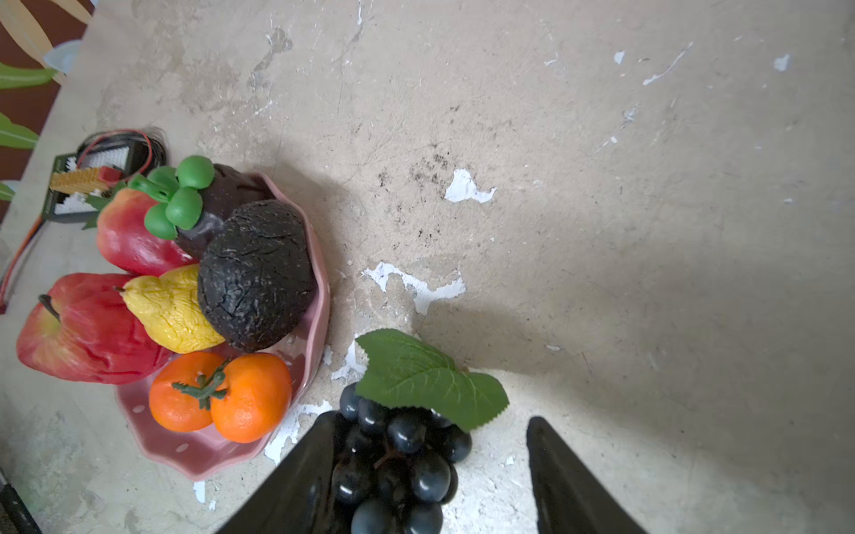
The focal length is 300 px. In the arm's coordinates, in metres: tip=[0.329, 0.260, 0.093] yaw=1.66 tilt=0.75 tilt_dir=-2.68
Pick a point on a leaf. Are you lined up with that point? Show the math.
Leaf: pixel (411, 375)
Going straight down, the gripper lands at: (444, 422)
Gap right in the picture ≈ -0.019 m
Gap up in the picture ≈ 0.014 m
Picture right, in the arm's axes = (cos(yaw), sin(yaw)) = (cos(1.66), sin(1.66)) = (-0.089, 0.996)
Picture up, in the arm's axes = (-sin(yaw), cos(yaw)) = (-0.996, -0.089)
Move = gap right * picture right + gap up * picture up = -0.019 * (-0.089, 0.996) + 0.014 * (-0.996, -0.089) = (-0.012, -0.020) m
Target = tip + move = (0.329, 0.260) + (-0.012, -0.020) = (0.317, 0.240) m
Length of the move = sqrt((-0.012)^2 + (-0.020)^2) = 0.023 m
Lined up (within 0.02 m)? 0.023 >= 0.02, so no
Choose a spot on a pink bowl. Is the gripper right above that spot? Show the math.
Pink bowl: pixel (200, 451)
Going straight down, the gripper lands at: (444, 422)
Gap right in the picture ≈ -0.185 m
Gap up in the picture ≈ -0.042 m
Picture right, in the arm's axes = (cos(yaw), sin(yaw)) = (cos(1.66), sin(1.66)) = (-0.089, 0.996)
Picture up, in the arm's axes = (-sin(yaw), cos(yaw)) = (-0.996, -0.089)
Move = gap right * picture right + gap up * picture up = -0.185 * (-0.089, 0.996) + (-0.042) * (-0.996, -0.089) = (0.058, -0.181) m
Target = tip + move = (0.329, 0.260) + (0.058, -0.181) = (0.387, 0.079) m
Length of the move = sqrt(0.058^2 + (-0.181)^2) = 0.190 m
Lined up (within 0.02 m)? 0.190 >= 0.02, so no
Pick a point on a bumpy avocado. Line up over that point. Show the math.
Bumpy avocado: pixel (256, 279)
Going straight down, the gripper lands at: (444, 422)
Gap right in the picture ≈ -0.098 m
Gap up in the picture ≈ 0.056 m
Picture right, in the arm's axes = (cos(yaw), sin(yaw)) = (cos(1.66), sin(1.66)) = (-0.089, 0.996)
Picture up, in the arm's axes = (-sin(yaw), cos(yaw)) = (-0.996, -0.089)
Move = gap right * picture right + gap up * picture up = -0.098 * (-0.089, 0.996) + 0.056 * (-0.996, -0.089) = (-0.047, -0.103) m
Target = tip + move = (0.329, 0.260) + (-0.047, -0.103) = (0.282, 0.157) m
Length of the move = sqrt((-0.047)^2 + (-0.103)^2) = 0.113 m
Lined up already (within 0.02 m)? 0.113 >= 0.02, so no
